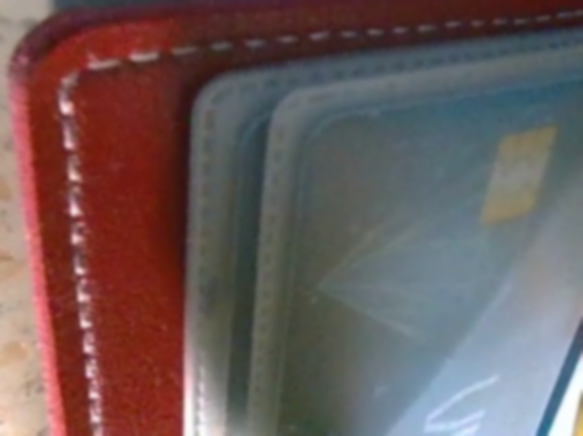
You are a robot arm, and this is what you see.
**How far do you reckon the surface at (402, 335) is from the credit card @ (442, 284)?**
Roughly 8 mm.

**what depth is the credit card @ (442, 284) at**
Roughly 83 mm.

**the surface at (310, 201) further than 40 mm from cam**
Yes.

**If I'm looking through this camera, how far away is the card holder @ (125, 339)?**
Roughly 68 mm.

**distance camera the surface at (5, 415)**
Roughly 74 mm.

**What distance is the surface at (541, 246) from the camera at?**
Roughly 90 mm.

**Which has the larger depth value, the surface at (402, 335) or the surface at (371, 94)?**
The surface at (402, 335).

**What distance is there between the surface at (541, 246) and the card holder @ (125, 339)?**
Roughly 51 mm.

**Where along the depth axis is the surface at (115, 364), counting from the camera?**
Roughly 69 mm.

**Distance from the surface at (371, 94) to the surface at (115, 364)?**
Roughly 33 mm.

